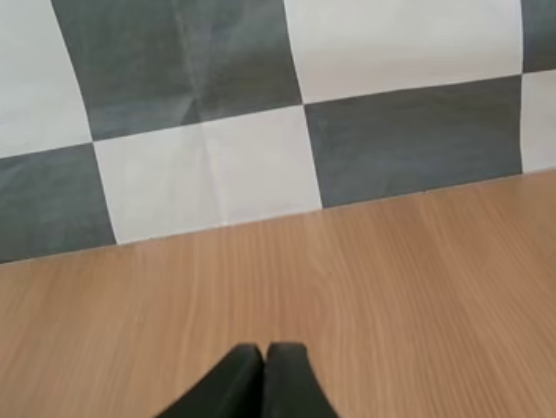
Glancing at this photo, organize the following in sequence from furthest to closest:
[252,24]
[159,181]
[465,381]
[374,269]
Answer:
1. [159,181]
2. [252,24]
3. [374,269]
4. [465,381]

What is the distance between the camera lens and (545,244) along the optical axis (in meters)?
0.37

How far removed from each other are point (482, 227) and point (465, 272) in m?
0.05

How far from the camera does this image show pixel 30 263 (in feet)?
1.50

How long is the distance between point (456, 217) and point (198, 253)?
0.18m

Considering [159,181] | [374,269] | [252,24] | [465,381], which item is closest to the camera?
[465,381]

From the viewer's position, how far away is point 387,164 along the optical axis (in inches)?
17.58

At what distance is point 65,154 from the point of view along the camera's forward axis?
0.45 m

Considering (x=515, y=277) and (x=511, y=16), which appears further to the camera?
(x=511, y=16)

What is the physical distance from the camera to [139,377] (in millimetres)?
332

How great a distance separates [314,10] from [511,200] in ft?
0.62

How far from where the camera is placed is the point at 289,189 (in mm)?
458

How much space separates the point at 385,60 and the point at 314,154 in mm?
85

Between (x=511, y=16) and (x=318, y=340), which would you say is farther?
(x=511, y=16)

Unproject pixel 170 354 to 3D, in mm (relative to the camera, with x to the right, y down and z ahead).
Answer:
(-59, 80, 343)

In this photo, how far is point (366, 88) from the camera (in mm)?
426

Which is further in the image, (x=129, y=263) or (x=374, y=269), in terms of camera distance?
(x=129, y=263)

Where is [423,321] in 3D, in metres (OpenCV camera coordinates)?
(0.080, 0.062, 0.328)

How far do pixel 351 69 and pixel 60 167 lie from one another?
0.22 m

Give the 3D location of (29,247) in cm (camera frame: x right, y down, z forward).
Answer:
(-18.3, 2.8, 46.8)

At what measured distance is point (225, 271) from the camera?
1.317 ft

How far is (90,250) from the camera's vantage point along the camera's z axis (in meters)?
0.46

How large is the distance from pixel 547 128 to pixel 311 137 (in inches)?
6.79
